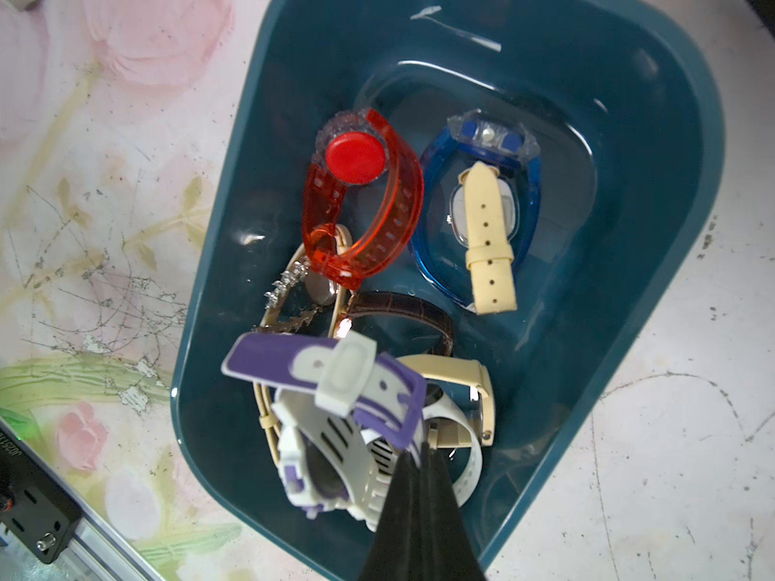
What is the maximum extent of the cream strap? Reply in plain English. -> Probably 5.5 centimetres.
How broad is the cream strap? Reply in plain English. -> I'd put it at 1.4 centimetres.
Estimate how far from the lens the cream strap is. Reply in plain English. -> Looks like 12.2 centimetres.
